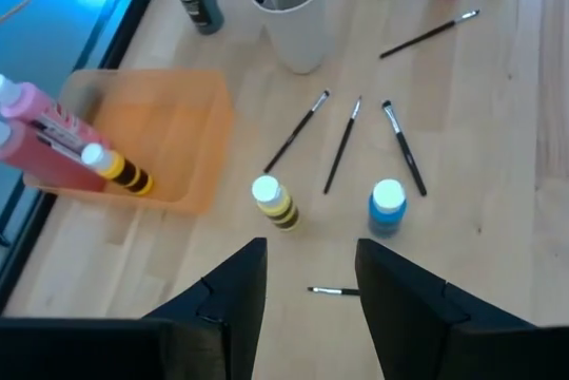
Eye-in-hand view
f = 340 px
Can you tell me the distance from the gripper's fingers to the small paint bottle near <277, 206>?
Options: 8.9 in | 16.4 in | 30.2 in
8.9 in
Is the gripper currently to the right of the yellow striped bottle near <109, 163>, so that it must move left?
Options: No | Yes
Yes
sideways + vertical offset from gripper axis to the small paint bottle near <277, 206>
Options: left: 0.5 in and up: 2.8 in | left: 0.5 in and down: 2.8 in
left: 0.5 in and down: 2.8 in
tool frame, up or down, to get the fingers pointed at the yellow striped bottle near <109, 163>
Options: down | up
down
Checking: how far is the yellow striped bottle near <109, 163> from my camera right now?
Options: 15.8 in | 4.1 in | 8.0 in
15.8 in
